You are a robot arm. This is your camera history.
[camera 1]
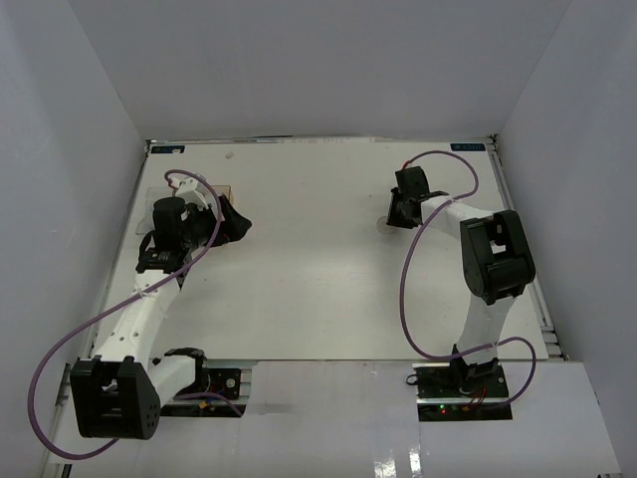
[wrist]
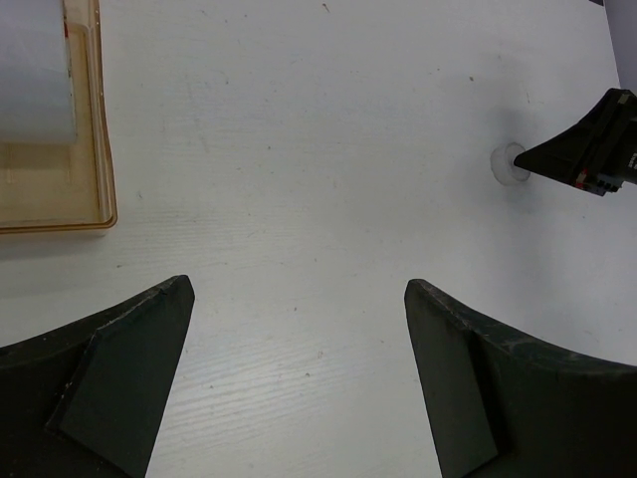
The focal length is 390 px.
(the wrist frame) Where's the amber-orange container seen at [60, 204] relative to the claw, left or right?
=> Easy: left.
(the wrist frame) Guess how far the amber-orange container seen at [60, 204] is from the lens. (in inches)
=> It's 10.0 inches away.
